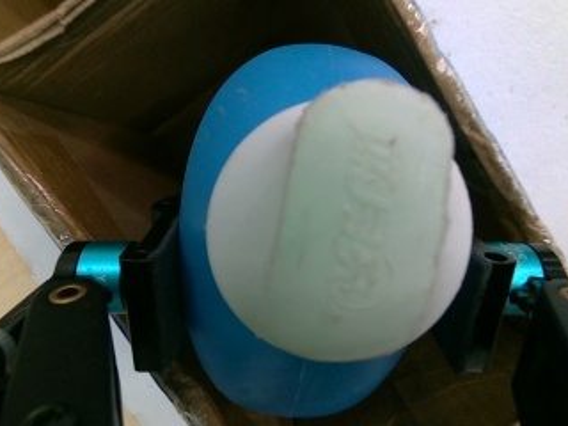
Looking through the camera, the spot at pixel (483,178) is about 4.1 in away.
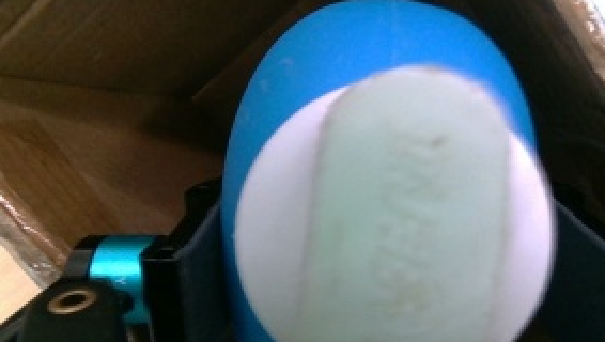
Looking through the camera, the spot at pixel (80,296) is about 2.7 in away.
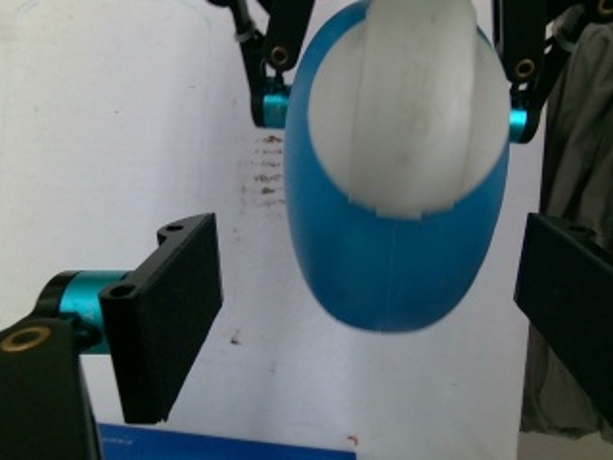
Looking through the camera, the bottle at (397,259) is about 3.7 in away.
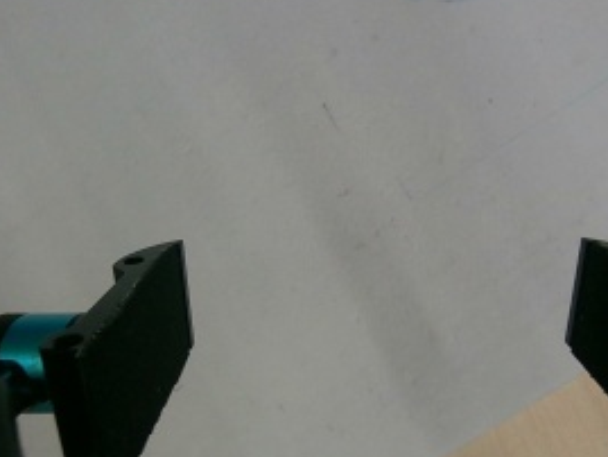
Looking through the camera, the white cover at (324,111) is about 9.9 in away.
